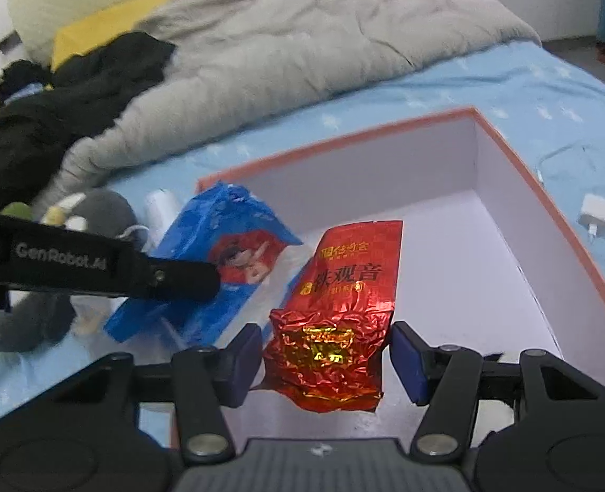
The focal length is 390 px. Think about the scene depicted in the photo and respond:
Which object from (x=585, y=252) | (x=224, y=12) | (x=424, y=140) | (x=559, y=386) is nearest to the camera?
(x=559, y=386)

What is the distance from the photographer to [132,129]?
609mm

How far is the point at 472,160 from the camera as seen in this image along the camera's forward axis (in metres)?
0.40

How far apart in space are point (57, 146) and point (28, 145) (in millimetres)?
61

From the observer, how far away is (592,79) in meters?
0.52

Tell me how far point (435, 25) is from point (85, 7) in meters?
1.66

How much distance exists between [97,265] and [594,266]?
27.9 cm

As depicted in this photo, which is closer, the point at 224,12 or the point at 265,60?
the point at 265,60

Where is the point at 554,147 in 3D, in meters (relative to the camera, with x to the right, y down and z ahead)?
(0.347, -0.135, 0.449)

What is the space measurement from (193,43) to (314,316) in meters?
0.90

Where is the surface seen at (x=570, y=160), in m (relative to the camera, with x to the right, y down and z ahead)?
(0.357, -0.114, 0.427)

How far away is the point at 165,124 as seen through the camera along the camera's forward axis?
1.998 ft

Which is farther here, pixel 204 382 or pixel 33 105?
pixel 33 105

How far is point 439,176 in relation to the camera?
419 mm

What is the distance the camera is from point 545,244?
0.931ft

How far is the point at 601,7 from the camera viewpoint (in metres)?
1.33

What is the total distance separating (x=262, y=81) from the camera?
59.4 cm

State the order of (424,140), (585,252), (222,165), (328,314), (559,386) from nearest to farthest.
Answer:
1. (559,386)
2. (328,314)
3. (585,252)
4. (424,140)
5. (222,165)

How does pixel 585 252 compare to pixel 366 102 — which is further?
pixel 366 102

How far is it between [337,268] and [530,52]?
2.482 feet

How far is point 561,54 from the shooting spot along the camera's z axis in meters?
1.52

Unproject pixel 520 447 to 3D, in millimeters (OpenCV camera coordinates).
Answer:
(35, 33, 50)

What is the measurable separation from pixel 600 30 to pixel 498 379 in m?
2.38
